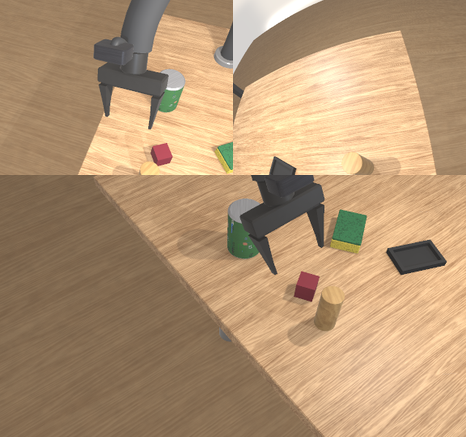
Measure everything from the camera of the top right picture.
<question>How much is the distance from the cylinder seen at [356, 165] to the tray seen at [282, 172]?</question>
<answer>About 29.8 cm, straight-line.</answer>
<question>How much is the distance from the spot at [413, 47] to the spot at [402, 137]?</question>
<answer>About 148.9 cm, straight-line.</answer>
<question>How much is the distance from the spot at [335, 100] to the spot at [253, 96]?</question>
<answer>About 54.6 cm, straight-line.</answer>
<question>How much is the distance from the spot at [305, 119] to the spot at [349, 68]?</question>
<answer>About 22.4 cm, straight-line.</answer>
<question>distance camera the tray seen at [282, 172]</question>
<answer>Approximately 39.0 cm.</answer>
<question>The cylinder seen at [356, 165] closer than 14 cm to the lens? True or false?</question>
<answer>false</answer>
